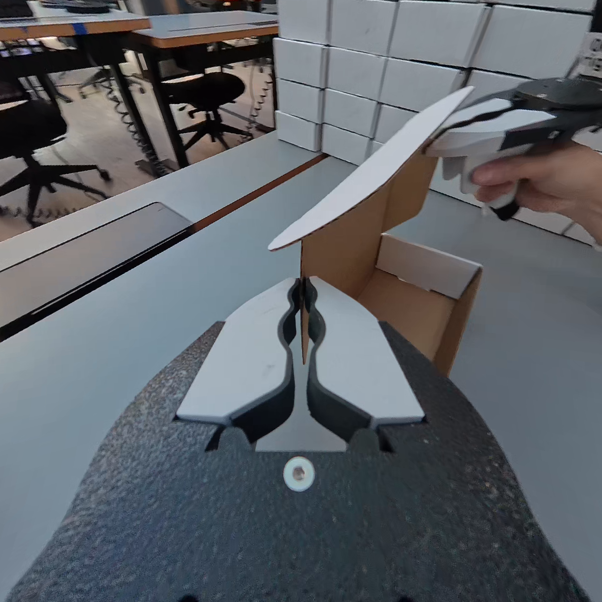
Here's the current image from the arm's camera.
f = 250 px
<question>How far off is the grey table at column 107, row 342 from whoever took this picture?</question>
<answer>25.6 centimetres</answer>
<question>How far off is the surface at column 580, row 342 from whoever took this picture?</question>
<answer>27.3 centimetres</answer>
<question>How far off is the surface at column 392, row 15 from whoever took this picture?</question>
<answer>34.2 centimetres</answer>
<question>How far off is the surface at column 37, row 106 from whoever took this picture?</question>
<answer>131.0 centimetres</answer>
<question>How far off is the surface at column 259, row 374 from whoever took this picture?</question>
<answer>7.4 centimetres</answer>
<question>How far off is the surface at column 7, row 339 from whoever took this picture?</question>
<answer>25.4 centimetres</answer>
